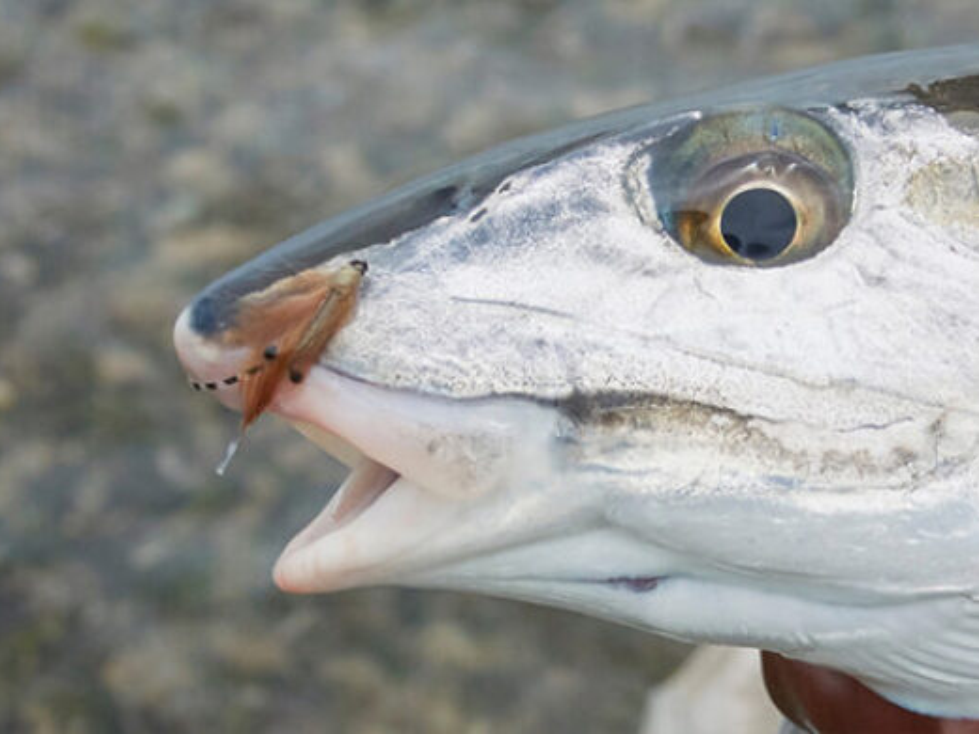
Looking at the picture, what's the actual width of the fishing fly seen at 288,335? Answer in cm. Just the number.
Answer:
1.1
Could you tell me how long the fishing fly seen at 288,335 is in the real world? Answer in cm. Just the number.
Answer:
2.9
